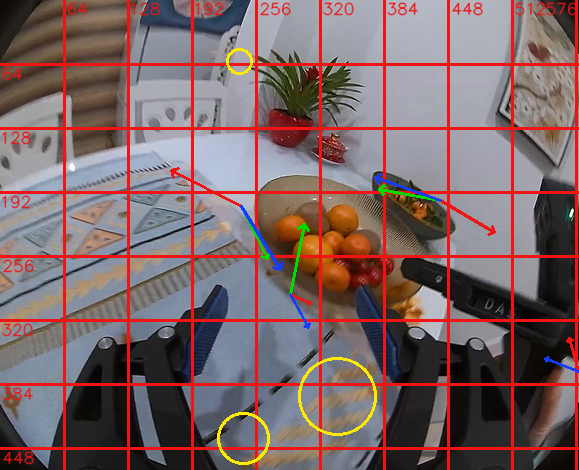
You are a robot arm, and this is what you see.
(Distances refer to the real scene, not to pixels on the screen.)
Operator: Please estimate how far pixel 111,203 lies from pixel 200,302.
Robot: Around 0.222 meters.
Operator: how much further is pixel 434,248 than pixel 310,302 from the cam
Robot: Around 0.246 meters.
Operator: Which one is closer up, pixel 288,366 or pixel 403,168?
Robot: Pixel 288,366.
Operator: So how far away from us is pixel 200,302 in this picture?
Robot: Around 0.218 meters.
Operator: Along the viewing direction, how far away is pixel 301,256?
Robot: Around 0.292 meters.
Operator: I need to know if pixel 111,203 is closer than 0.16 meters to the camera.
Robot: No.
